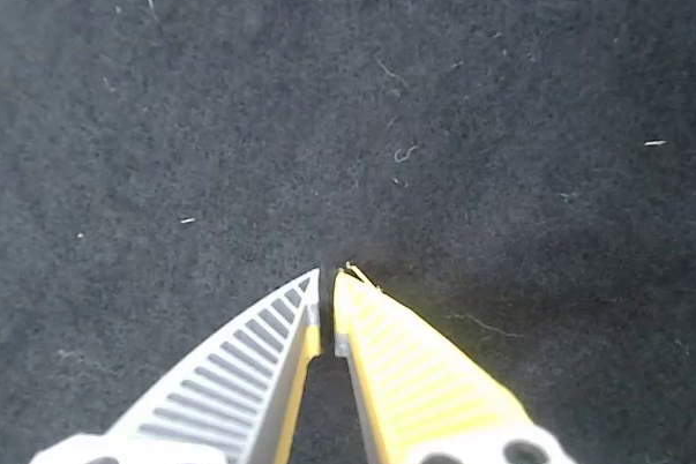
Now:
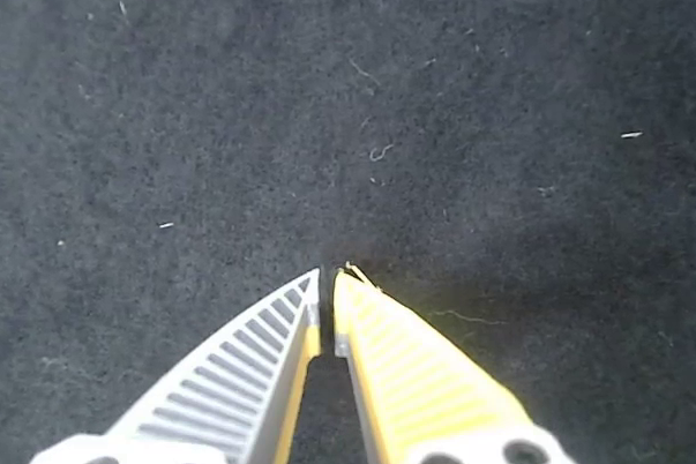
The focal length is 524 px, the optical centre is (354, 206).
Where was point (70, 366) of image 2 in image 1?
[86, 359]
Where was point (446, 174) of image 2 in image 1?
[469, 177]
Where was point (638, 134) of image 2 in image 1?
[662, 142]
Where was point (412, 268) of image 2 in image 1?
[432, 270]
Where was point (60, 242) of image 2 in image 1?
[80, 235]
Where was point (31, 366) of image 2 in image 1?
[47, 358]
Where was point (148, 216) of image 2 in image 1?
[169, 211]
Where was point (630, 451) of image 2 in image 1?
[643, 458]
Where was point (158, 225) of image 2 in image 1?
[179, 220]
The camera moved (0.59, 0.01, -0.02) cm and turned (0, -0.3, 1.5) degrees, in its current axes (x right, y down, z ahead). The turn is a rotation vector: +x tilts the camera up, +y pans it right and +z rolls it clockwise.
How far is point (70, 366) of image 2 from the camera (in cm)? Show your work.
Same point in image 1: (86, 359)
Lens distortion: small
Without the rotation = (86, 359) rotated by (0, 0.3, -1.5) degrees = (94, 366)
Disparity in x = 94 − 70 = 24 px
Pixels from centre = 94 − 354 = -260 px
Depth = (focal length × move right − pixels from centre × move ahead) / disparity = (524 × 0.59 − (-260) × (-0.02)) / 24 = (309.16 − 5.2) / 24 = 303.96 / 24 = 12.7 cm
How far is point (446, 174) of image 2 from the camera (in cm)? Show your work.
Same point in image 1: (469, 177)
Lens distortion: small
Without the rotation = (469, 177) rotated by (0, 0.3, -1.5) degrees = (471, 174)
Disparity in x = 471 − 446 = 25 px
Pixels from centre = 471 − 354 = 117 px
Depth = (focal length × move right − pixels from centre × move ahead) / disparity = (524 × 0.59 − 117 × (-0.02)) / 25 = (309.16 − (-2.34)) / 25 = 311.5 / 25 = 12.5 cm
